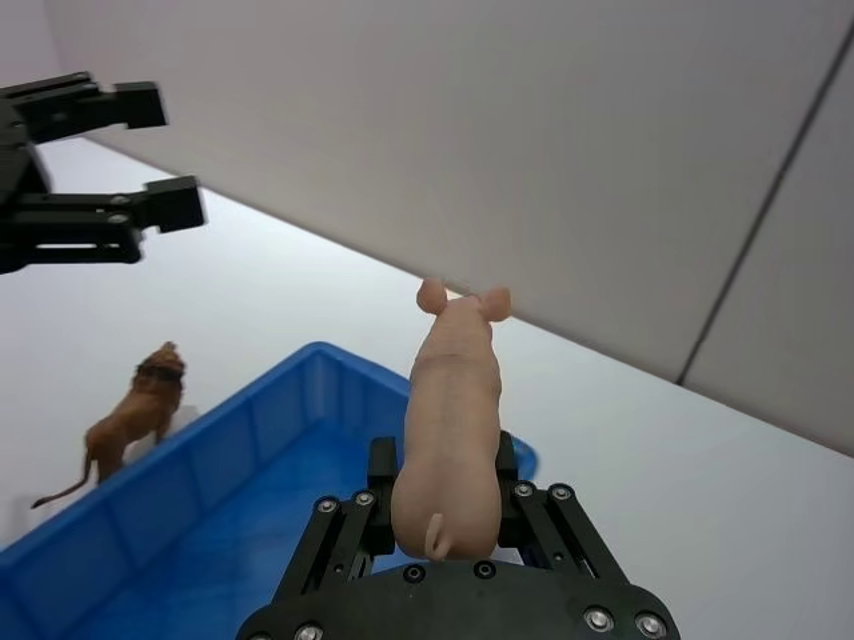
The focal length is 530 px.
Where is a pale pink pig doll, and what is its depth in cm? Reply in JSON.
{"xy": [454, 387], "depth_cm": 15.8}
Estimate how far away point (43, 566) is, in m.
0.244
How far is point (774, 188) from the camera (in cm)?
38.7
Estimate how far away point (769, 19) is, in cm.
34.6
